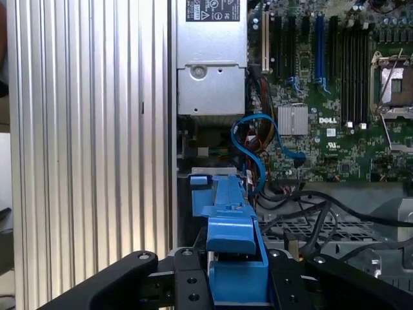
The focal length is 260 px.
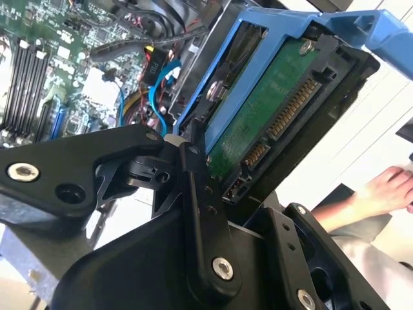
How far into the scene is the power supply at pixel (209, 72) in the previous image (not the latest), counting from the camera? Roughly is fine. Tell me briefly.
Estimated at 9in.

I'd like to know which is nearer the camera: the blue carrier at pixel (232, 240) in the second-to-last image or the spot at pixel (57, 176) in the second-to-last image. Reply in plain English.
Closer: the blue carrier at pixel (232, 240) in the second-to-last image

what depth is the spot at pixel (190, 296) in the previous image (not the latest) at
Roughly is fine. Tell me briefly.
Depth: 3in.

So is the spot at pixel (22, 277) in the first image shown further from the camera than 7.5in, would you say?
Yes

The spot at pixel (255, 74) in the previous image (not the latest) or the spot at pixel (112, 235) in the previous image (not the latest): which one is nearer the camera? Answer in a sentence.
The closer one is the spot at pixel (255, 74) in the previous image (not the latest).

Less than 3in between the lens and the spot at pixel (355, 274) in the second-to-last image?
No

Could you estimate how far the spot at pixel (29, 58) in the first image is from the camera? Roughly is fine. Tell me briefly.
16in from the camera.

